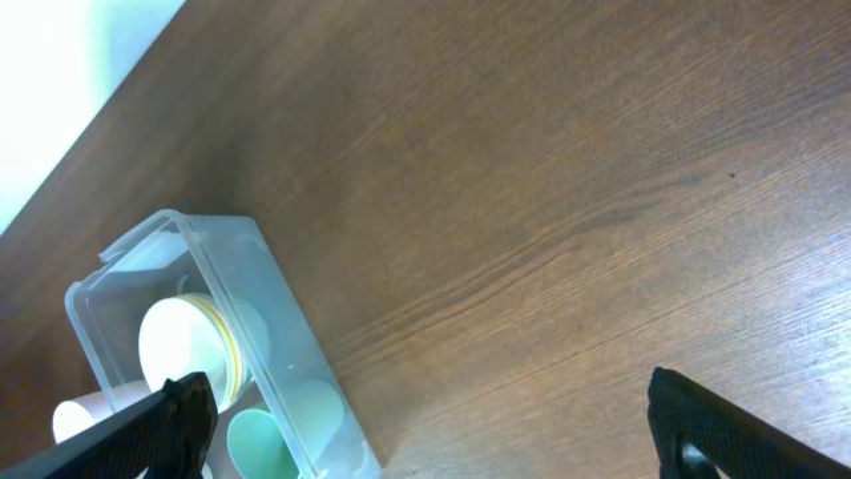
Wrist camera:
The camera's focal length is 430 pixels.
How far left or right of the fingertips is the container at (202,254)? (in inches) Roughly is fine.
My estimate is 7 in to the left.
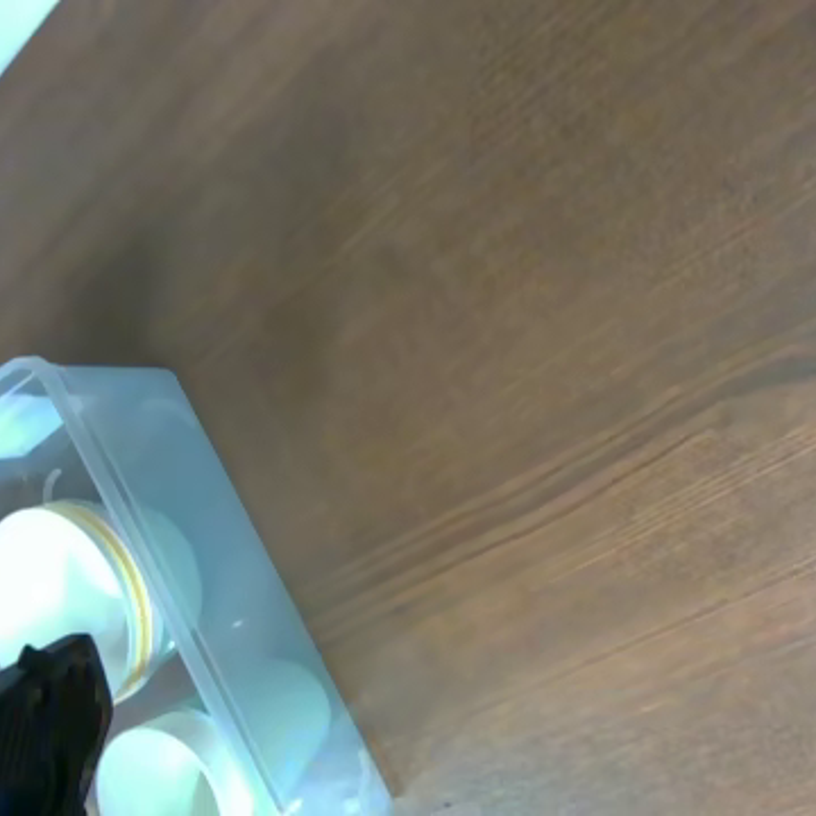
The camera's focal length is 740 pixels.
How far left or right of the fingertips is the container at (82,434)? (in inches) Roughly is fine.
My estimate is 7 in to the left.
